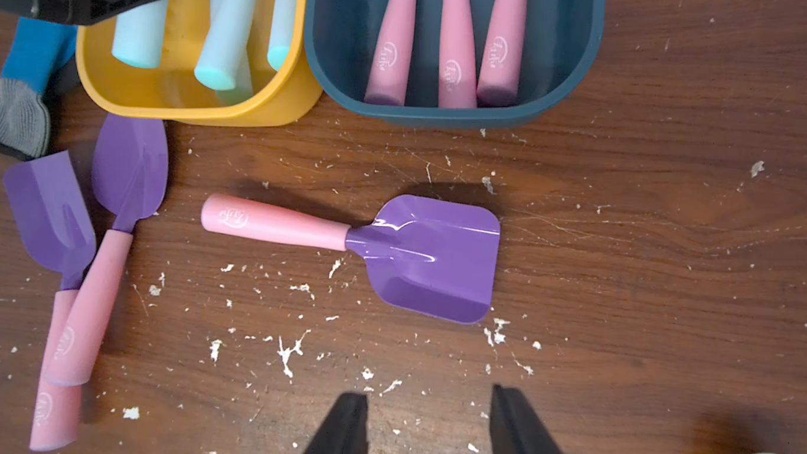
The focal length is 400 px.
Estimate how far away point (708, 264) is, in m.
0.24
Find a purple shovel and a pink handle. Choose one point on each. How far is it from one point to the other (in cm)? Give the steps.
Purple shovel: pixel (425, 247), depth ≈ 26.3 cm
Pink handle: pixel (229, 214), depth ≈ 27.7 cm
Difference in the image plane ≈ 13.8 cm
Depth difference = 27.7 − 26.3 = 1.4 cm
Straight-line distance = √(difference in the image plane² + depth difference²) = √(13.8² + 1.4²) = 13.9 cm
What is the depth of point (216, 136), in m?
0.32
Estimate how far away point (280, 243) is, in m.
0.30
